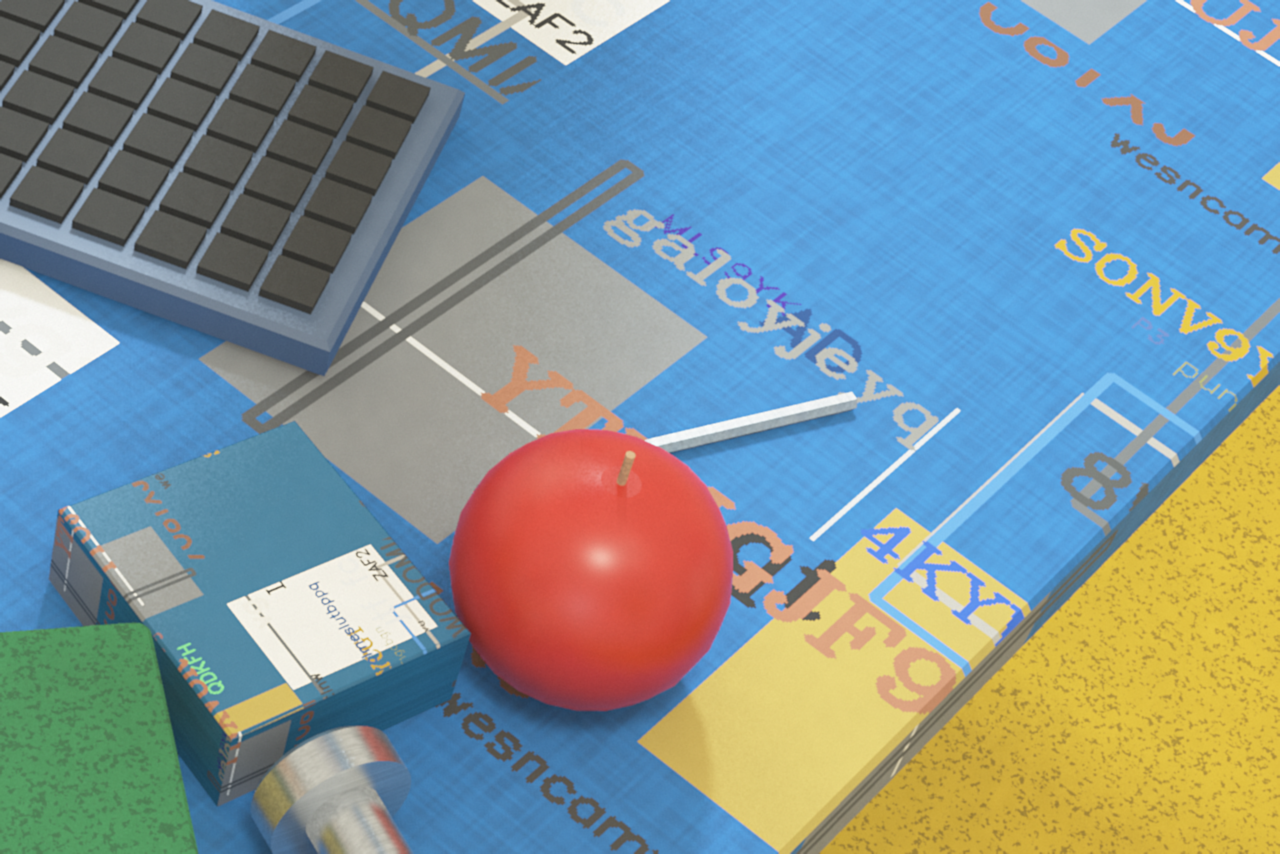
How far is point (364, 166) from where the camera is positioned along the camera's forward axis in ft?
2.793

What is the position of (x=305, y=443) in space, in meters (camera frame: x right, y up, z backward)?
(-0.089, -0.004, -0.751)

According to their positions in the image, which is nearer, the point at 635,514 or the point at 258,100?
the point at 635,514

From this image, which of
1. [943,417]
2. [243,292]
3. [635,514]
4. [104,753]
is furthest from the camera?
[943,417]

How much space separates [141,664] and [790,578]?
8.02 inches

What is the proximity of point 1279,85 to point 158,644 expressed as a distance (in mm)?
513

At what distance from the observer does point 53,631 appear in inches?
26.63

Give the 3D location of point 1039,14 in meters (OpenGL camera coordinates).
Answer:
(0.144, 0.149, -1.020)

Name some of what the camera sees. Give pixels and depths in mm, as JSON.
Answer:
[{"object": "box", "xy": [260, 603], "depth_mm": 710}]

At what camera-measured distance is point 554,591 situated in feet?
2.302

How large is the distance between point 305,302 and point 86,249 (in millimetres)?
64

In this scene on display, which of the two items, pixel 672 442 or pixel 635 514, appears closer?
pixel 635 514

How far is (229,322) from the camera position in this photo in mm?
803

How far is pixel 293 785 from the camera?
670mm

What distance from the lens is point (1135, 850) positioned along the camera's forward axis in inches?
73.54

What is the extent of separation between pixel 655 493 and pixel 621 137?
0.230 metres

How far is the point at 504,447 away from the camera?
808mm

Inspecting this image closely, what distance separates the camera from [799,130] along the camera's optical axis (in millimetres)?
941
